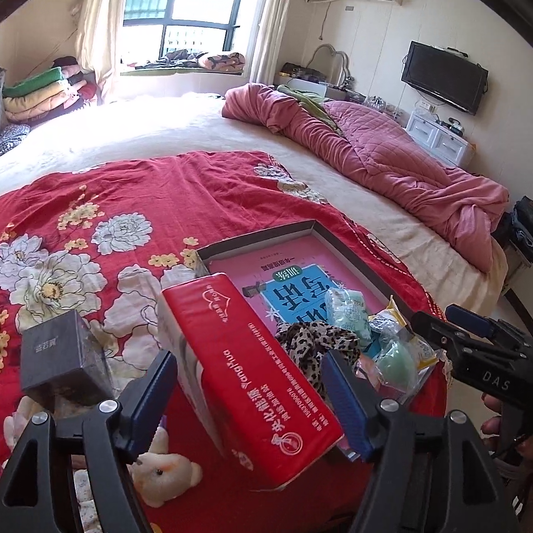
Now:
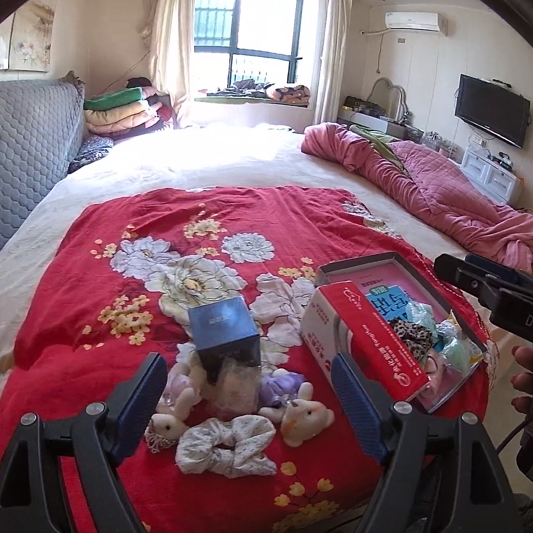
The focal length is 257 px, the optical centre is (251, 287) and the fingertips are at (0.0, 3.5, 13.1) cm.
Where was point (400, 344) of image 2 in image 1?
[293, 377]
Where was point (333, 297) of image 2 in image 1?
[184, 304]
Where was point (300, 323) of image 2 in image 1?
[158, 337]
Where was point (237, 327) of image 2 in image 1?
[65, 355]
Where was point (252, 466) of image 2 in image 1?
out of view
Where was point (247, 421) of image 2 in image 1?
[85, 478]
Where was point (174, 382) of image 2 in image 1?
[16, 423]
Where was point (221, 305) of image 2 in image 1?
[54, 323]
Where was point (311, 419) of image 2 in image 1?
[162, 482]
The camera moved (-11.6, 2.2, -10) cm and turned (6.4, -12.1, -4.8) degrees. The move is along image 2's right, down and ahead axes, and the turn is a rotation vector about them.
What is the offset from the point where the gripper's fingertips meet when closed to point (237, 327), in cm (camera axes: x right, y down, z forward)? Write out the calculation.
In image 1: (65, 355)
Lens distortion: too large to triangulate
Estimated depth ~ 29.7 cm
Right of the camera = (x - centre x) * depth / focal length = (237 - 251) * 29.7 / 257 = -1.6 cm
Down from the camera = (y - centre y) * depth / focal length = (327 - 287) * 29.7 / 257 = 4.6 cm
From the fingertips = (right, down, depth) - fingertips = (-1.6, 4.6, 29.7) - (0.0, 3.5, 13.1) = (-1.6, 1.1, 16.6) cm
Is that point where the fingertips would close? no
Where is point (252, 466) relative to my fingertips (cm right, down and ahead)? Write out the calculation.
In image 1: out of view, so can't triangulate
Estimated depth ~ 20.1 cm
Right of the camera ~ 0.1 cm
Down from the camera ~ 17.1 cm
From the fingertips = (right, down, depth) - fingertips = (0.1, 17.1, 20.1) - (0.0, 3.5, 13.1) = (0.1, 13.6, 7.0) cm
Is that point where the fingertips would close? no
